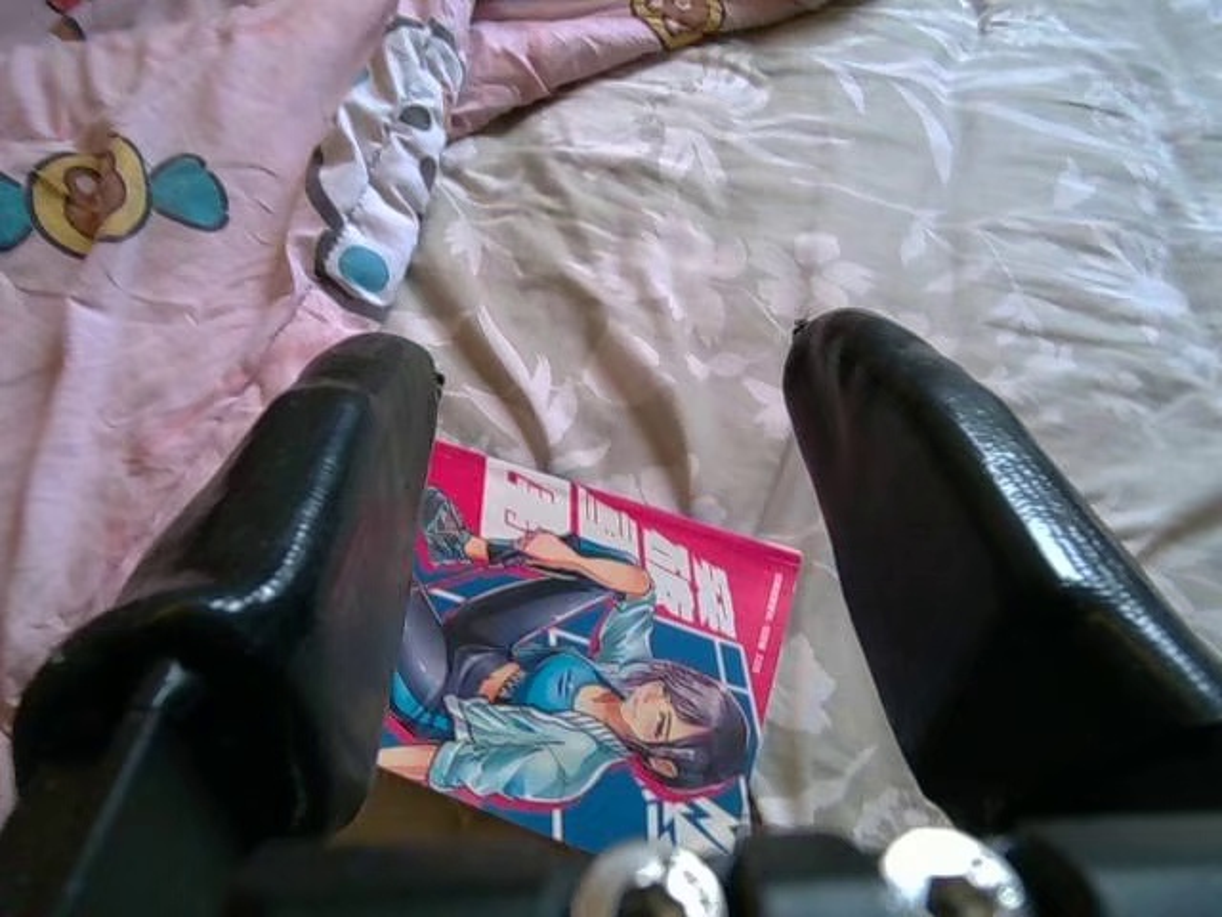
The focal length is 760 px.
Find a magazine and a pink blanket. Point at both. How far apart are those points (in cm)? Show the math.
Magazine: pixel (592, 644), depth ≈ 33.0 cm
Pink blanket: pixel (218, 163), depth ≈ 44.0 cm
Gap in the image plane ≈ 33.4 cm
Depth gap = 44.0 - 33.0 = 11.0 cm
Straight-line distance = √(gap in the image plane² + depth gap²) = √(33.4² + 11.0²) = 35.2 cm
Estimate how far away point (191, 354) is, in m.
0.398
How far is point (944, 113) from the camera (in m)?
0.550
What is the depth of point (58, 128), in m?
0.427
